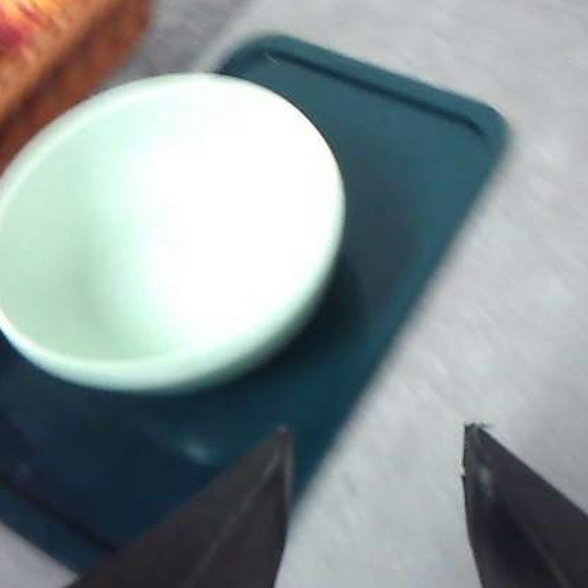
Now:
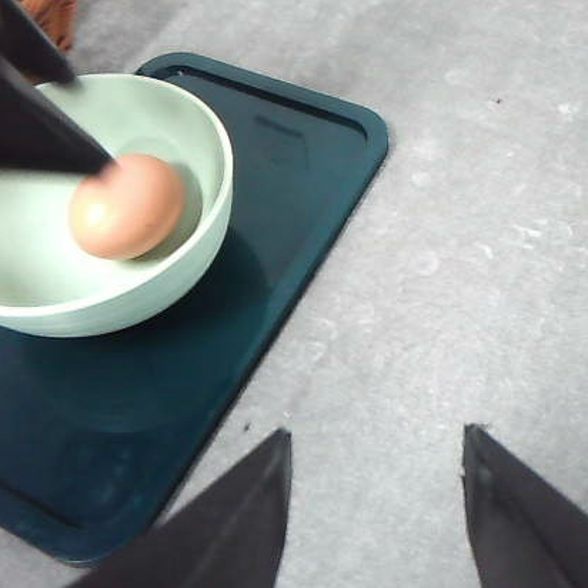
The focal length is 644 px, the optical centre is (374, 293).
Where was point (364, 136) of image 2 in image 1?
[480, 137]
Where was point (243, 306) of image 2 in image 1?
[343, 337]
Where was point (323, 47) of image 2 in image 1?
[432, 24]
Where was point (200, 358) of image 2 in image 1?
[298, 396]
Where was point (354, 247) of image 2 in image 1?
[465, 270]
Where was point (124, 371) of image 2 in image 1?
[221, 406]
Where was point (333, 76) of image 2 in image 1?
[443, 59]
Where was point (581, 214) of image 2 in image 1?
out of view
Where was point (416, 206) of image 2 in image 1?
[536, 221]
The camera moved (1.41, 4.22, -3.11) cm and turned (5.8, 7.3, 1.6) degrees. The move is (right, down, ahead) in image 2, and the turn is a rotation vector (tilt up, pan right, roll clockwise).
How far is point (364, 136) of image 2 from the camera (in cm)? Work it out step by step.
Same point in image 1: (480, 137)
Lens distortion: small
Corrected for the turn = (480, 137) rotated by (-5.8, -7.3, -1.6) degrees = (392, 204)
Parallax in y = 204 − 136 = 68 px
Pixels from centre = 204 − 293 = -89 px
Depth = (focal length × move down − pixels from centre × move ahead) ÷ parallax = (644 × 4.22 − (-89) × (-3.11)) ÷ 68 = (2717.68 − 276.79) ÷ 68 = 2440.89 ÷ 68 = 35.9 cm
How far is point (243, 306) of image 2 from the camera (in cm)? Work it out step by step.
Same point in image 1: (343, 337)
Lens distortion: small
Corrected for the turn = (343, 337) rotated by (-5.8, -7.3, -1.6) degrees = (261, 406)
Parallax in y = 406 − 306 = 100 px
Pixels from centre = 406 − 293 = 113 px
Depth = (focal length × move down − pixels from centre × move ahead) ÷ parallax = (644 × 4.22 − 113 × (-3.11)) ÷ 100 = (2717.68 − (-351.43)) ÷ 100 = 3069.11 ÷ 100 = 30.7 cm
